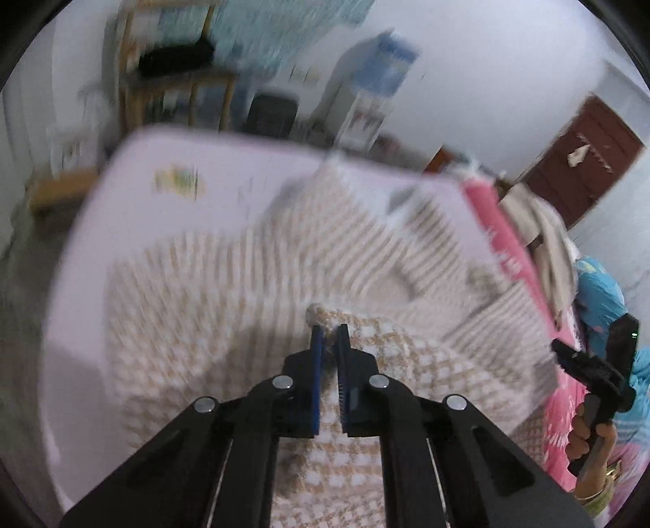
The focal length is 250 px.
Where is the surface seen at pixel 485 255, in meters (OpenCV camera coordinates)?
(0.263, -0.030, 0.349)

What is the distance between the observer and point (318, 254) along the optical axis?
23.1 cm

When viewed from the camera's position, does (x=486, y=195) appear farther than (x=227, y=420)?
Yes

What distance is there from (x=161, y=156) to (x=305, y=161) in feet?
0.647

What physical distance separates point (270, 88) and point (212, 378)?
151.9 centimetres

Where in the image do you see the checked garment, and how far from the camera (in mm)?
(252,293), 185 mm

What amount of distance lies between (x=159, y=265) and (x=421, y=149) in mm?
1872

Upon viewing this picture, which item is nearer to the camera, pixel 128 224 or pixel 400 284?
pixel 128 224

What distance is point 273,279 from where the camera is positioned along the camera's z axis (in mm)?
208

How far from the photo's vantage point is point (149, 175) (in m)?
0.214

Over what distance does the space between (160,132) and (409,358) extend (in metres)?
0.391

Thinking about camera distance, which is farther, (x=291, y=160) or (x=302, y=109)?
(x=302, y=109)

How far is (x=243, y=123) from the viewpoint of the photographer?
1.086 meters

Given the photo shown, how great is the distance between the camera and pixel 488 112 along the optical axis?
4.236ft

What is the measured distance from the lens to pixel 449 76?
3.440ft

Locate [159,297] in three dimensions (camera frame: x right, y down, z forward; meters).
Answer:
(-0.117, 0.017, 0.149)

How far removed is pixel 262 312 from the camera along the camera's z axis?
0.179m

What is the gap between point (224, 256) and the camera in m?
0.203
